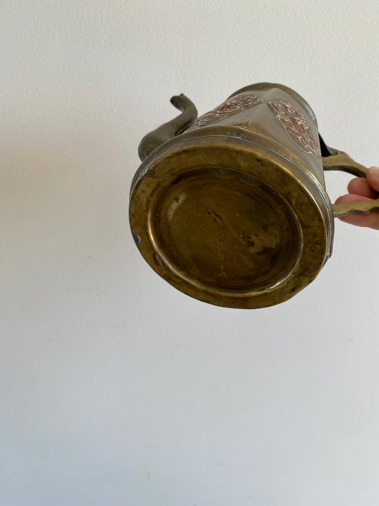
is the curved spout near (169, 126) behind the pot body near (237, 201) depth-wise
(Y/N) Y
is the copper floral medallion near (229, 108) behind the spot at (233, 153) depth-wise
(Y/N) Y
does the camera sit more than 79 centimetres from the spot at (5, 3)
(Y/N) N
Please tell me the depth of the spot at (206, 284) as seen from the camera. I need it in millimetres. about 387 millimetres
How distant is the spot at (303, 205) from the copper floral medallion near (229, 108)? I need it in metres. about 0.095 metres
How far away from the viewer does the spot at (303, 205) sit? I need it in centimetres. about 33.3 centimetres
